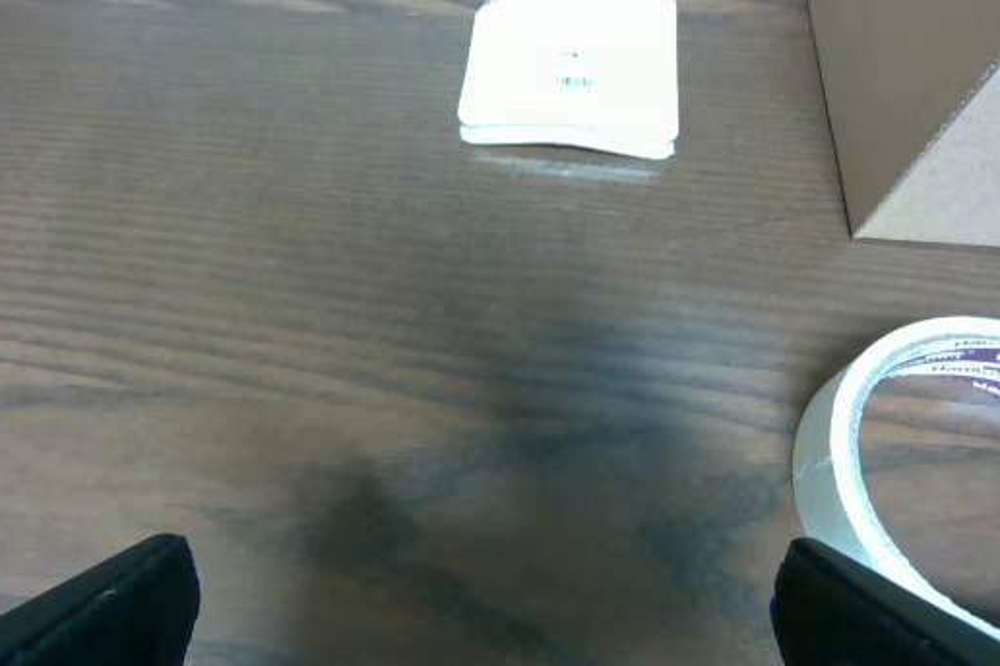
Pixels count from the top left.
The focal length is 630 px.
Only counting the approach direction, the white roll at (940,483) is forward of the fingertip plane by 0.07 m.
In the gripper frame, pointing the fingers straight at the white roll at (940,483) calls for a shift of 0.13 m to the right and 0.04 m down.
